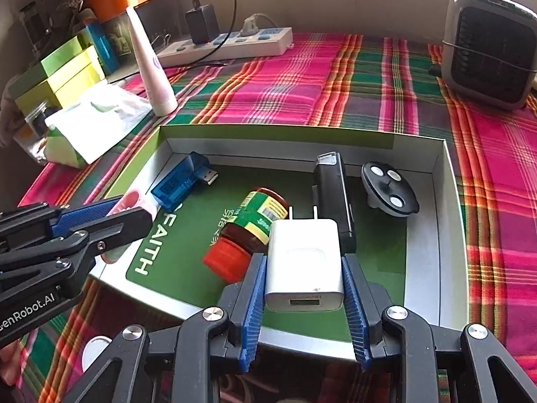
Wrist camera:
| the white USB charger measured width | 31 millimeters |
| shallower of the power strip and the plaid cloth | the plaid cloth |
| Distance (the red-capped bottle located at (246, 235), the plaid cloth located at (525, 205)) | 218 millimeters |
| closer one (the shallow box, the blue USB stick) | the shallow box |
| far object the red-capped bottle vs the small heater | the small heater |
